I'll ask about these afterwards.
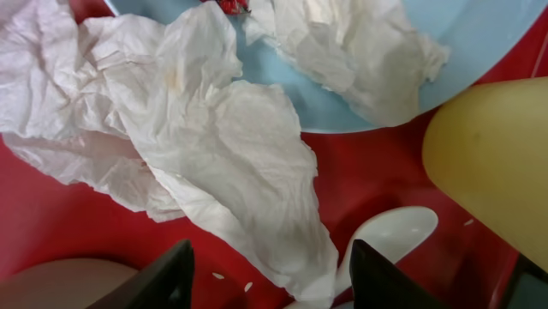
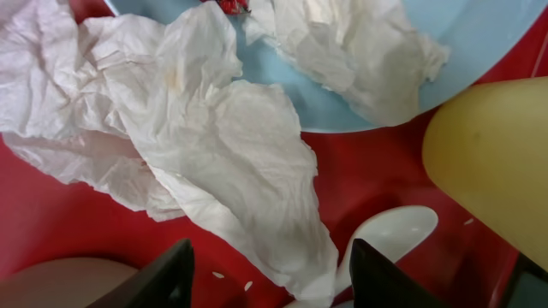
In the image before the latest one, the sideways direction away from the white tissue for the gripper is right.
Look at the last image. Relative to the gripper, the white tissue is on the left.
